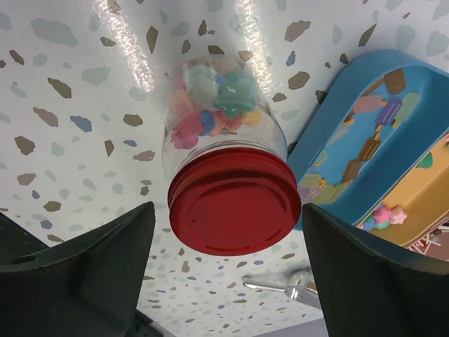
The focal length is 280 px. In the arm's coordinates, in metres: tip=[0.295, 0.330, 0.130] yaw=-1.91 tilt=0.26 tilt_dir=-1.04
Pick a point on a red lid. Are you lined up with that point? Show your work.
Red lid: at (234, 203)
Where the gripper would land: (227, 206)
Gap right in the picture ≈ 0.001 m
Gap up in the picture ≈ 0.018 m
Picture right, in the arm's axes = (cos(yaw), sin(yaw)) = (cos(-1.91), sin(-1.91)) = (-0.333, -0.943)
Picture up, in the arm's axes = (-sin(yaw), cos(yaw)) = (0.943, -0.333)
Move = gap right × picture right + gap up × picture up = 0.001 × (-0.333, -0.943) + 0.018 × (0.943, -0.333) = (0.017, -0.007) m
Goal = tip + move = (0.295, 0.330) + (0.017, -0.007) = (0.312, 0.323) m
Length of the move = √(0.017² + (-0.007)²) = 0.018 m
Lined up (within 0.02 m)? 0.018 < 0.02, so yes
